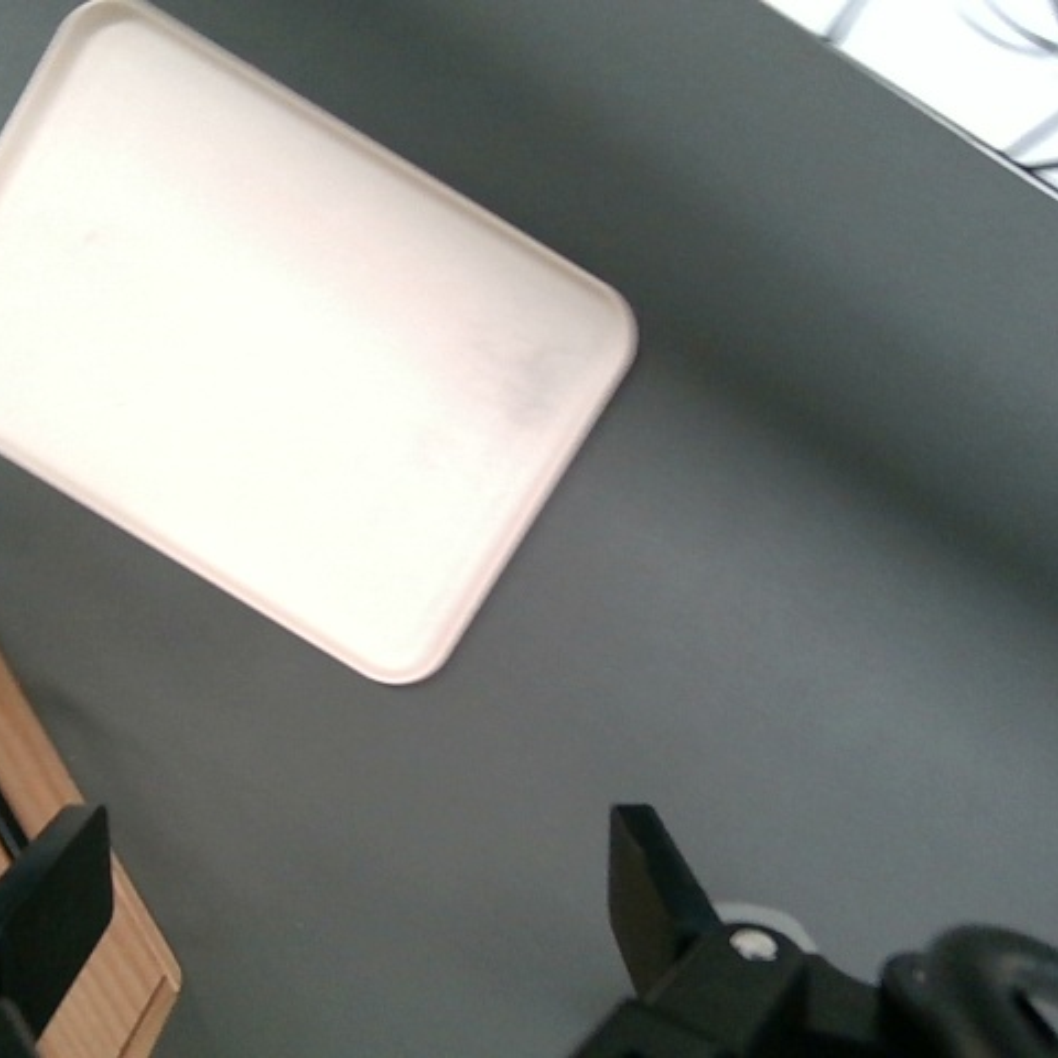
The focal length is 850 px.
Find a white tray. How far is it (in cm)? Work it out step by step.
Location: (195, 303)
Edges: (138, 534), (376, 144)
Apparent size = sqrt((376 - 138)**2 + (534 - 144)**2) = 457 px
Real size ~ 27.0 cm
Distance from the camera = focal length * real size / apparent size = 850 * 27.0 / 457 = 50.2 cm
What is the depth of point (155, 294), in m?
0.504
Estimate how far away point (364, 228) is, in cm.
49.9
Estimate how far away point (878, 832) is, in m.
0.516
